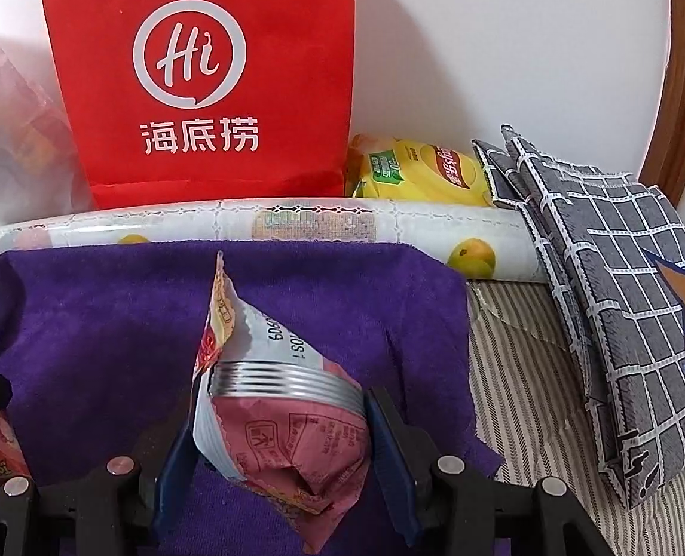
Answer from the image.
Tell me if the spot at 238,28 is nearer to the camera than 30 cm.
Yes
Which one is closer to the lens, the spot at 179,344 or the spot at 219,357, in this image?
The spot at 219,357
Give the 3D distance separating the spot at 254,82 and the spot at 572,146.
39 cm
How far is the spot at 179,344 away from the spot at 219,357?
14 cm
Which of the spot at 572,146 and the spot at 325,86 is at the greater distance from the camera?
The spot at 572,146
